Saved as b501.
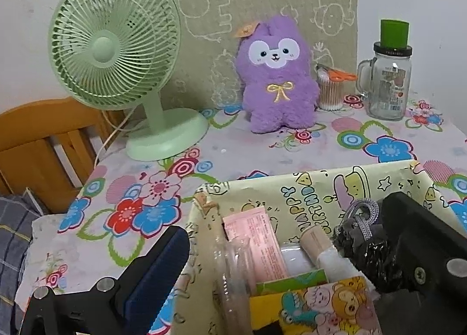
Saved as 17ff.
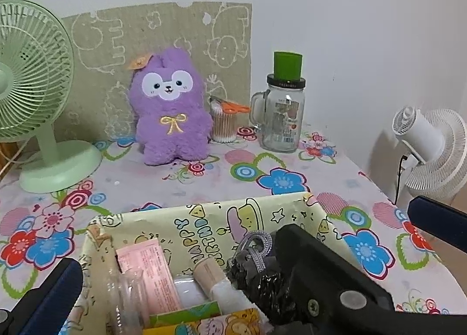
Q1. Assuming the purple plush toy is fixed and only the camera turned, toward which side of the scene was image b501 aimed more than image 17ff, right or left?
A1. Left

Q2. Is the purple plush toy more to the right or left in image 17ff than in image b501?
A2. Left

